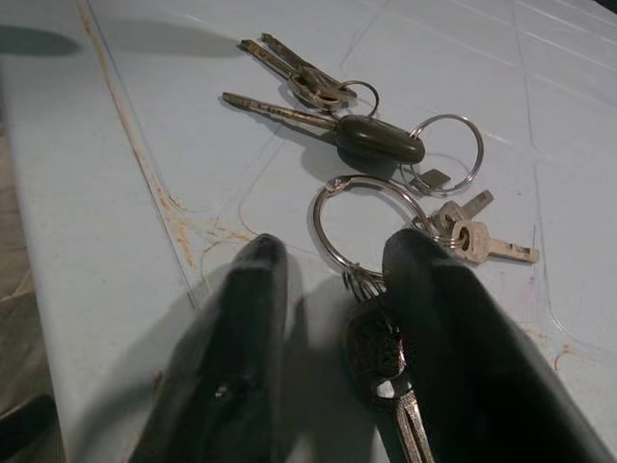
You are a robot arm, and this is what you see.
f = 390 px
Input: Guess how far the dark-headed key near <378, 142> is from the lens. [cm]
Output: 14.7
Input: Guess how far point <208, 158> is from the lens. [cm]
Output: 13.5
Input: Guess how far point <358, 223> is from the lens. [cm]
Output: 13.8
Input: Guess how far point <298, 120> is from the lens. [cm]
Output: 15.7
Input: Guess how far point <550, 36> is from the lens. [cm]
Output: 37.0
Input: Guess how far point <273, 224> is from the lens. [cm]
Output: 12.6
